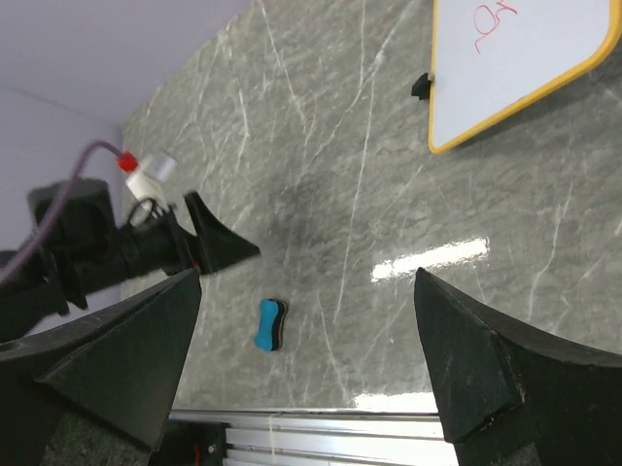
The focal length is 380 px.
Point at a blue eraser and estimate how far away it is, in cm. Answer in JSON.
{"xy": [273, 310], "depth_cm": 53.7}
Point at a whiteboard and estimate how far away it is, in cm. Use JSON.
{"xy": [501, 52], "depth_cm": 30.8}
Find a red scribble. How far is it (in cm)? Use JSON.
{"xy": [480, 29], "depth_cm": 34.0}
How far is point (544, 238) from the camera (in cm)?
35.5
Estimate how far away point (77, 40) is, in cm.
75.4
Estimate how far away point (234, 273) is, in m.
0.63
